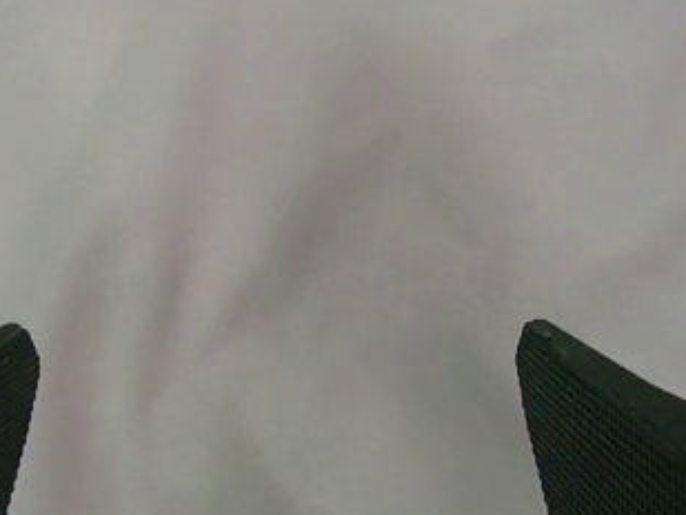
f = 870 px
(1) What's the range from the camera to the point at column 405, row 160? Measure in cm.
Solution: 23.8 cm
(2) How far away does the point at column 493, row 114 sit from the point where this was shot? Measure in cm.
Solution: 23.3 cm
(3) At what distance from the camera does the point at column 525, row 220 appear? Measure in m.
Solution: 0.232 m
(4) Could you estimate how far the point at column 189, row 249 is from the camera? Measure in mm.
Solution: 251 mm
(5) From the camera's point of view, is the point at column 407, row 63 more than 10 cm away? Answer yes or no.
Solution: yes
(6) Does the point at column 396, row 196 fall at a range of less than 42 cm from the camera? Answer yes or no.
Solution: yes
